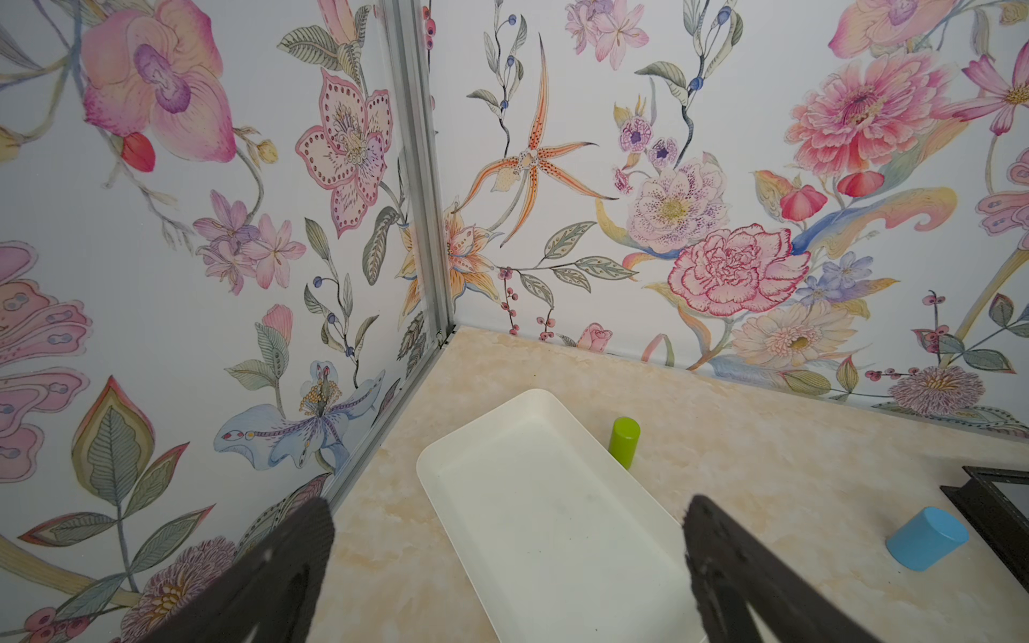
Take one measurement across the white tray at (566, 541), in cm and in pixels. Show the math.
True size: about 19.1 cm
Opposite edges: (473, 586), (652, 497)
Apparent size = sqrt((652 - 473)^2 + (586 - 497)^2) = 200 px
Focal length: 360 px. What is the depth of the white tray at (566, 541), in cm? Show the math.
Distance = focal length * true size / apparent size = 360 * 19.1 / 200 = 34.4 cm
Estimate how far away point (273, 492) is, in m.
0.384
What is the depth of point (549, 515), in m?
0.388
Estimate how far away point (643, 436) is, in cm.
46.7
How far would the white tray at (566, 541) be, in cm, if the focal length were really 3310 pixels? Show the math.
Distance = focal length * true size / apparent size = 3310 * 19.1 / 200 = 316.1 cm
